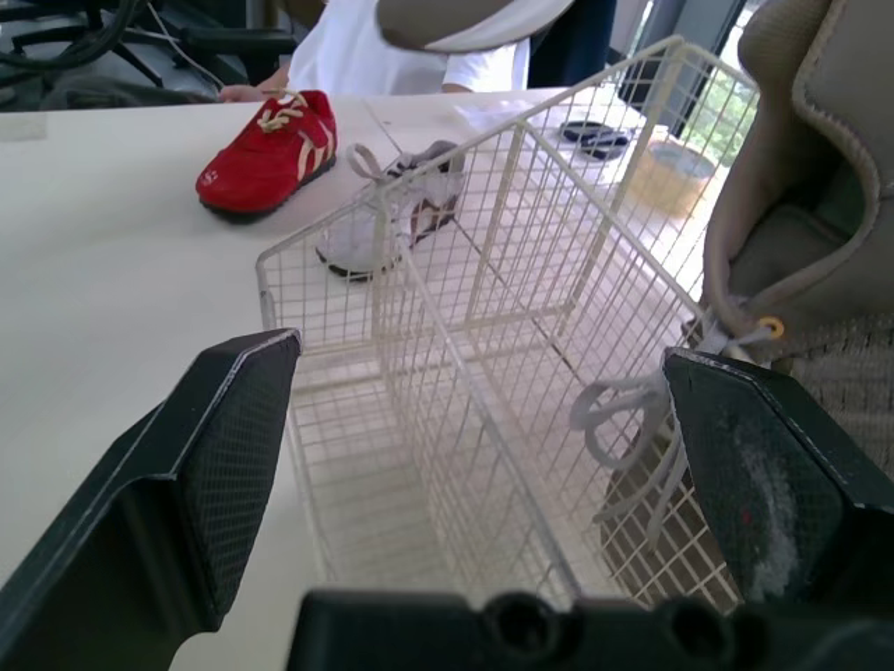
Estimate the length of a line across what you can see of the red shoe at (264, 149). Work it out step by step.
Actual size ≈ 6.9 cm
Opposite edges: (247, 126), (294, 190)
Size in pixels = √((294 - 247)² + (190 - 126)²) = 79 px
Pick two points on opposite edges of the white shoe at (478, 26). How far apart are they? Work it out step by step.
Actual size ≈ 26.3 cm
Opposite edges: (379, 26), (545, 26)
Size in pixels = 545 - 379 = 166 px
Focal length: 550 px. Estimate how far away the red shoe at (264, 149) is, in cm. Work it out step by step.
Distance = focal length × actual size / size in pixels = 550 × 6.9 / 79 = 48.0 cm
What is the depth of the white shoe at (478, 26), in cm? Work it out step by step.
Distance = focal length × actual size / size in pixels = 550 × 26.3 / 166 = 87.1 cm
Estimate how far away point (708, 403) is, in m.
0.09
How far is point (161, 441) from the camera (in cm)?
6.1
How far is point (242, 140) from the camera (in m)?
0.48
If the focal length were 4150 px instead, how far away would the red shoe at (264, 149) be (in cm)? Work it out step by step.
Distance = focal length × actual size / size in pixels = 4150 × 6.9 / 79 = 362.5 cm
